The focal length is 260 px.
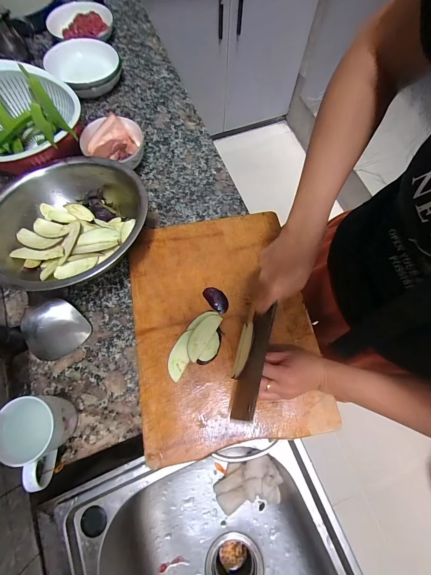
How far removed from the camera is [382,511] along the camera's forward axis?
3.370 ft

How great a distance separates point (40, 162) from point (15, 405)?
419 millimetres

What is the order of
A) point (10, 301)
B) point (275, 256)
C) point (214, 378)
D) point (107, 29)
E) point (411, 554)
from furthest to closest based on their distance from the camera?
point (411, 554) → point (107, 29) → point (10, 301) → point (214, 378) → point (275, 256)

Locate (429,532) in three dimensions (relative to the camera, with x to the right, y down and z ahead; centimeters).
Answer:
(80.4, 92.1, 99.3)

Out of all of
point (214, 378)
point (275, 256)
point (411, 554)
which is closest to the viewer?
point (275, 256)

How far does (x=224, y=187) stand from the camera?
0.566 metres

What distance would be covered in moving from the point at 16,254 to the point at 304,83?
5.021 feet

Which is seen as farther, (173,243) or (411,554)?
(411,554)

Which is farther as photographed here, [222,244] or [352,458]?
[352,458]

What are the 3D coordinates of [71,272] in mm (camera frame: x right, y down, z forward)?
(-251, -25, 460)

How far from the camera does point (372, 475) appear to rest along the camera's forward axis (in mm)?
1054

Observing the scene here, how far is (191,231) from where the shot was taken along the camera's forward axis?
1.656 feet

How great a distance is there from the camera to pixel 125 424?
40.9 centimetres

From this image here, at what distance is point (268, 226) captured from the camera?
50.8 cm

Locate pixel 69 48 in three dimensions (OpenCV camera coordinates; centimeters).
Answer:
(-35.6, -58.1, 64.3)

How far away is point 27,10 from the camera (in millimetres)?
711

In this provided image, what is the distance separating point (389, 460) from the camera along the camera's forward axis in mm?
1056

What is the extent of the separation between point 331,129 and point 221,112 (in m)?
1.491

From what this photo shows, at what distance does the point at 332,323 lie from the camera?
1.437 ft

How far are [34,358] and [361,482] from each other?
1.257 m

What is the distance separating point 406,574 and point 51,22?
2.100 metres

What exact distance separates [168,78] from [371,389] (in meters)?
0.811

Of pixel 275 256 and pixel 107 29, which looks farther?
pixel 107 29
